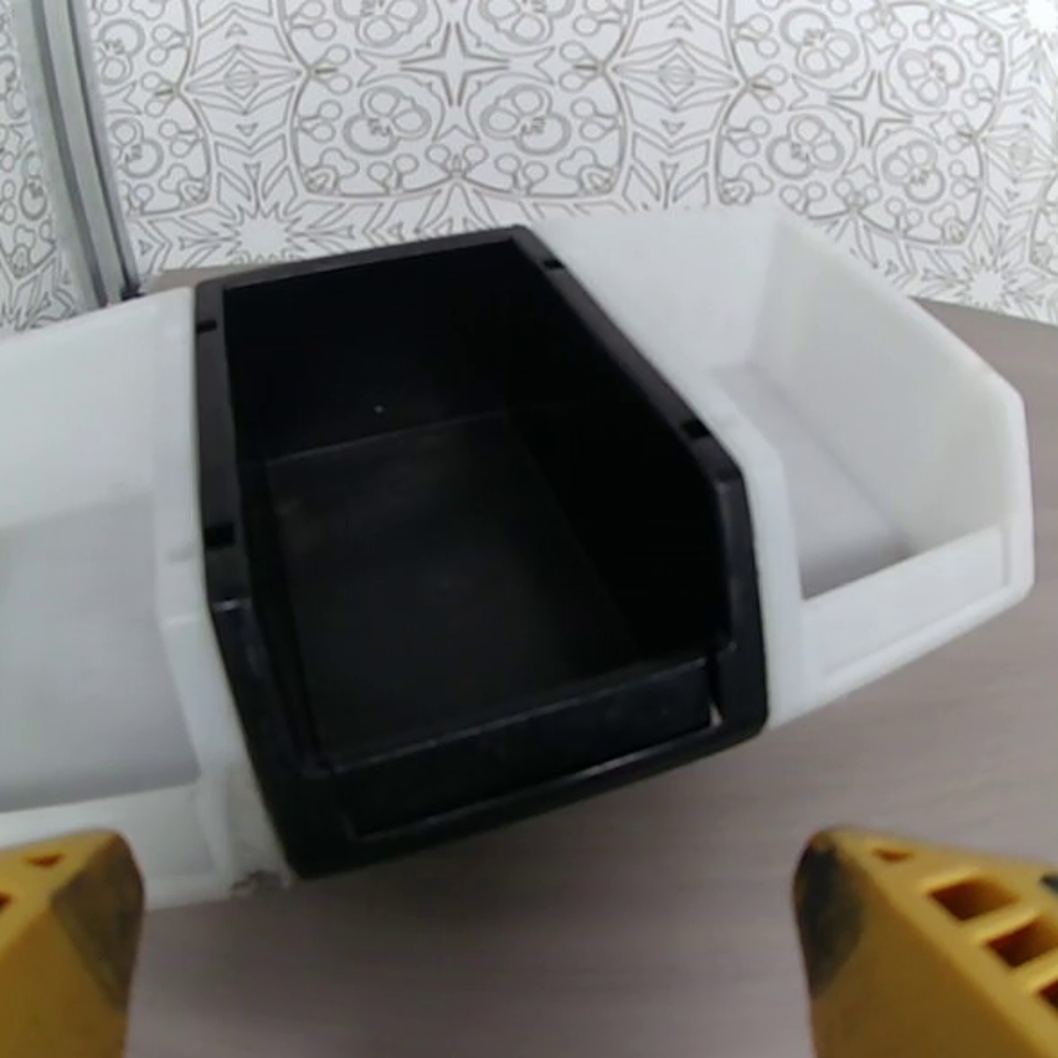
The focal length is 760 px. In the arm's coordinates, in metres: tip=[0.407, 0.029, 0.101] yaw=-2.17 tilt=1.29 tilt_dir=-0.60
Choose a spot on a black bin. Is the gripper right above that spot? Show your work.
Black bin: at (479, 533)
Where the gripper would land: (467, 998)
Gap right in the image ≈ 0.007 m
Gap up in the image ≈ 0.153 m
Image right, in the arm's axes = (cos(yaw), sin(yaw)) = (cos(-2.17), sin(-2.17)) = (-0.564, -0.826)
Image up, in the arm's axes = (-sin(yaw), cos(yaw)) = (0.826, -0.564)
Move = gap right · image right + gap up · image up = 0.007 · (-0.564, -0.826) + 0.153 · (0.826, -0.564) = (0.122, -0.092) m
Goal = tip + move = (0.407, 0.029) + (0.122, -0.092) = (0.529, -0.063) m
Length of the move = √(0.122² + (-0.092)²) = 0.153 m
Lined up (within 0.02 m)? 0.153 ≥ 0.02, so no
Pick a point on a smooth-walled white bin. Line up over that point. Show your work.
Smooth-walled white bin: at (9, 677)
Where the gripper would land: (467, 998)
Gap right in the image ≈ -0.155 m
Gap up in the image ≈ 0.092 m
Image right, in the arm's axes = (cos(yaw), sin(yaw)) = (cos(-2.17), sin(-2.17)) = (-0.564, -0.826)
Image up, in the arm's axes = (-sin(yaw), cos(yaw)) = (0.826, -0.564)
Move = gap right · image right + gap up · image up = -0.155 · (-0.564, -0.826) + 0.092 · (0.826, -0.564) = (0.163, 0.076) m
Goal = tip + move = (0.407, 0.029) + (0.163, 0.076) = (0.570, 0.105) m
Length of the move = √(0.163² + 0.076²) = 0.180 m
Lined up before the move (within 0.02 m)? 0.180 ≥ 0.02, so no
